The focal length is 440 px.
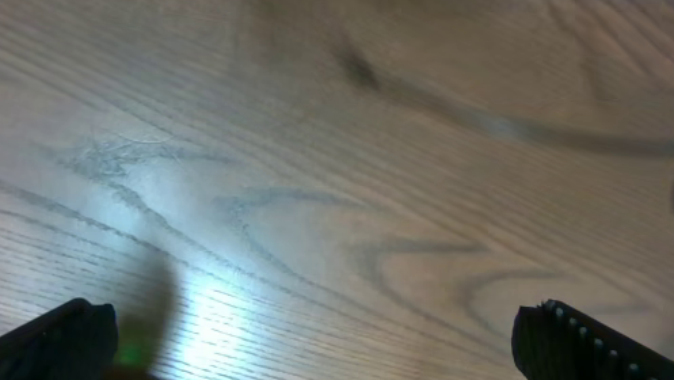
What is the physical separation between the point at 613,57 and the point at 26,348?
413 mm

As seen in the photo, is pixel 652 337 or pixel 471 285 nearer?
pixel 471 285

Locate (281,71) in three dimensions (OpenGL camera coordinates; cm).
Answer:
(-3.8, 8.2, -29.8)

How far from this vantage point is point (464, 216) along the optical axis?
362 mm

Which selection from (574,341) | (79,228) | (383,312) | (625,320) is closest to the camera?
(574,341)

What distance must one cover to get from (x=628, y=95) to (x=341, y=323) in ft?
0.987

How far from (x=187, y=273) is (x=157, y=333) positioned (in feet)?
0.175

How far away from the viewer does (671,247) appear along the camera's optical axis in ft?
1.379

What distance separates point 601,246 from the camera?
1.317 feet

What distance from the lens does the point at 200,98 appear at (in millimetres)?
291

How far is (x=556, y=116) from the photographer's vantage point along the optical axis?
0.356 metres

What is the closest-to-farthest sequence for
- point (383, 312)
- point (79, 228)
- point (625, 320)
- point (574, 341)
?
point (574, 341)
point (79, 228)
point (383, 312)
point (625, 320)

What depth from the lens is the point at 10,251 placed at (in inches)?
11.42

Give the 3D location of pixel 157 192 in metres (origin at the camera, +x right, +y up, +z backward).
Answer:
(-0.125, -0.001, -0.302)

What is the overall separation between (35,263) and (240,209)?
5.71 inches

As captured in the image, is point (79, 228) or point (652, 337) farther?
point (652, 337)

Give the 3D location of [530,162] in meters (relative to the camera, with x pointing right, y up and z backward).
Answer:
(0.157, 0.023, -0.362)

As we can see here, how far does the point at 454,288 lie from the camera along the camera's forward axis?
37.9cm

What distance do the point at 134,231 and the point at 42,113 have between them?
0.097 metres

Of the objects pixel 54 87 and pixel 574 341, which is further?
pixel 54 87

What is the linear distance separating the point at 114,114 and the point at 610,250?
423 millimetres

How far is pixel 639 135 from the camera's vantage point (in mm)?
379

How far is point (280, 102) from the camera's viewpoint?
0.304m
